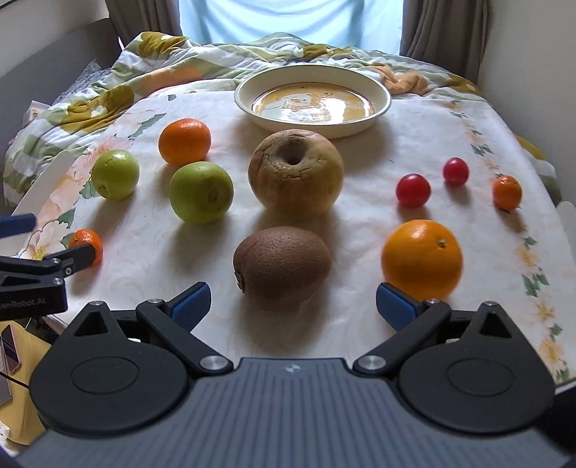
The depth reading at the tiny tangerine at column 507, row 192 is 204 millimeters.
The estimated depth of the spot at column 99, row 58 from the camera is 1017 millimeters.
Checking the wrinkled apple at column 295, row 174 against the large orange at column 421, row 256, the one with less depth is the large orange.
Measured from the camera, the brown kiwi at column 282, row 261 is 151 millimeters away.
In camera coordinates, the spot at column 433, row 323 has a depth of 71 millimeters.
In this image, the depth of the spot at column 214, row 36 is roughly 1302 millimeters.
